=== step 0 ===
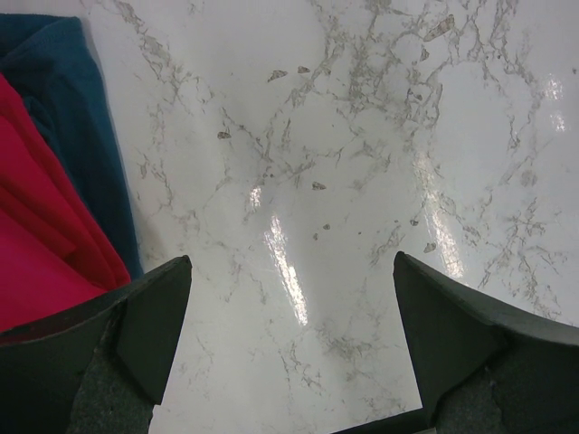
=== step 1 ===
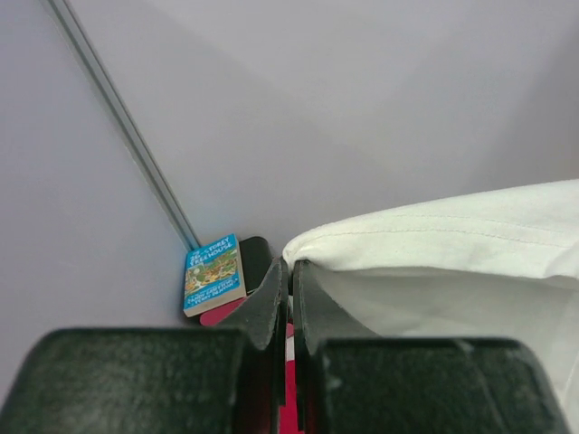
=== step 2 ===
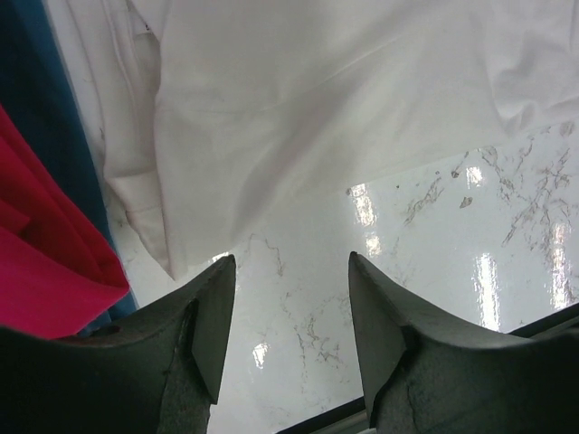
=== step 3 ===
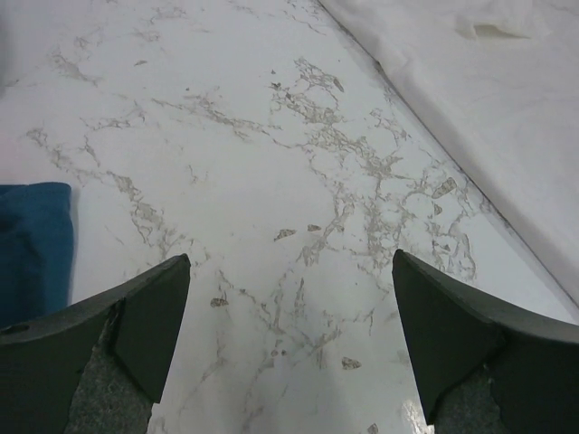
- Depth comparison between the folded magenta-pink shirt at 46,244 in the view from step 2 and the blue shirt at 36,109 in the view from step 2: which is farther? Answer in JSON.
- {"answer": "blue shirt"}
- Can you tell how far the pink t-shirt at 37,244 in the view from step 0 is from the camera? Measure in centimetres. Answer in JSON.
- {"answer_cm": 20.8}
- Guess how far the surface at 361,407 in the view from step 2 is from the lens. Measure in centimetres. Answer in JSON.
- {"answer_cm": 30.3}
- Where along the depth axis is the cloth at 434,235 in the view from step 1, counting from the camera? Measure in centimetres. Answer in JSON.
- {"answer_cm": 13.9}
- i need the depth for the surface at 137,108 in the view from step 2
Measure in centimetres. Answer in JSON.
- {"answer_cm": 19.3}
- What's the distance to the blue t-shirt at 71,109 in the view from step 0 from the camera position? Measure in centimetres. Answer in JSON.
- {"answer_cm": 26.8}
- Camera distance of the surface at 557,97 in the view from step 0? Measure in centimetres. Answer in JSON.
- {"answer_cm": 26.7}
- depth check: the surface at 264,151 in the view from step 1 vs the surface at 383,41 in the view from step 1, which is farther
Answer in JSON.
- {"answer": "surface at 264,151 in the view from step 1"}
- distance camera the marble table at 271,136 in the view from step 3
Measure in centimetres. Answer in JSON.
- {"answer_cm": 28.9}
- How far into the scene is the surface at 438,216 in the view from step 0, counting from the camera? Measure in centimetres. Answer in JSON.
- {"answer_cm": 28.6}
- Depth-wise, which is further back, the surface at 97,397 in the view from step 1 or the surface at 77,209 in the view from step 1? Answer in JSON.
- {"answer": "surface at 77,209 in the view from step 1"}
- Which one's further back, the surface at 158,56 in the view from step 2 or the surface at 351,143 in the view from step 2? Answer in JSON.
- {"answer": "surface at 351,143 in the view from step 2"}
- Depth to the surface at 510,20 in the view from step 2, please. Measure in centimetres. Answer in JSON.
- {"answer_cm": 22.4}
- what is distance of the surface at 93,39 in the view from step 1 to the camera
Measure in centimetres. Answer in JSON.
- {"answer_cm": 64.4}
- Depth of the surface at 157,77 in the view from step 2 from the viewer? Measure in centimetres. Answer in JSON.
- {"answer_cm": 19.1}
